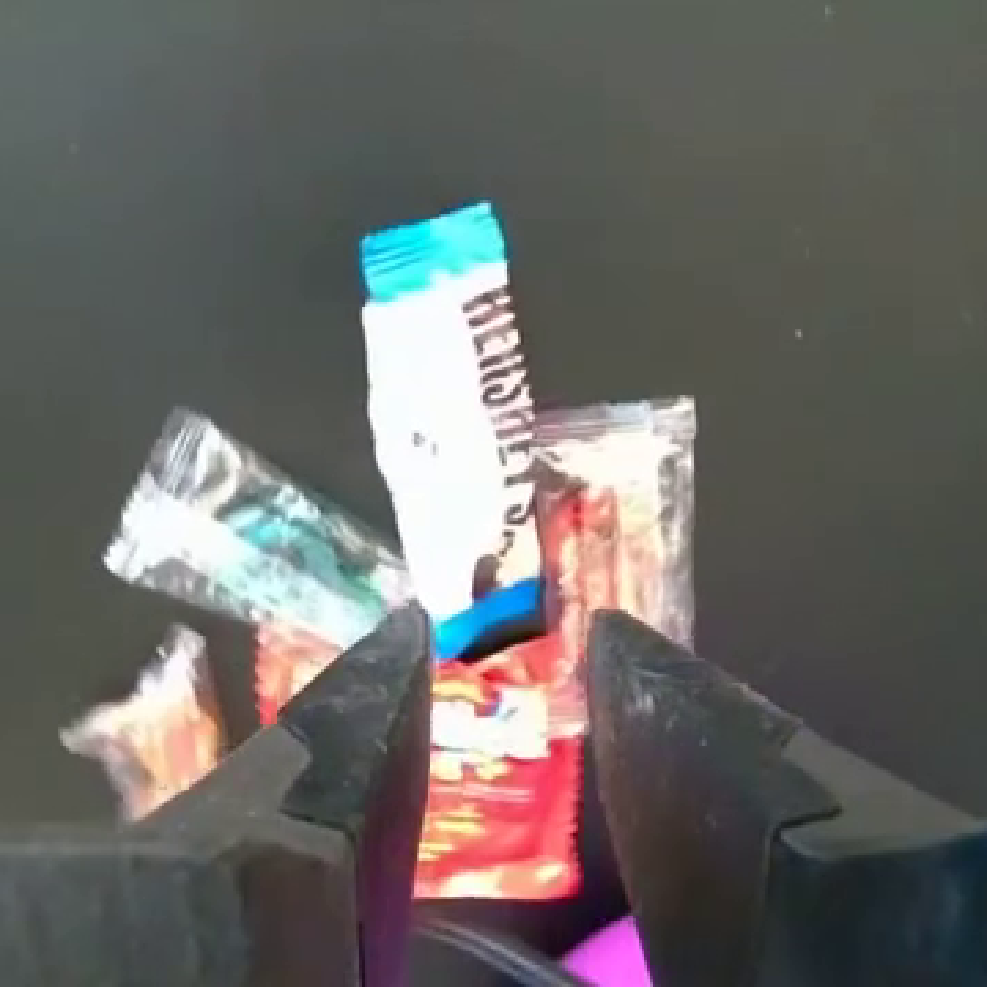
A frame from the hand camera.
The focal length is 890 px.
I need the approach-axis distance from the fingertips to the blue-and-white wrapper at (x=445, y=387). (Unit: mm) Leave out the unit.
83

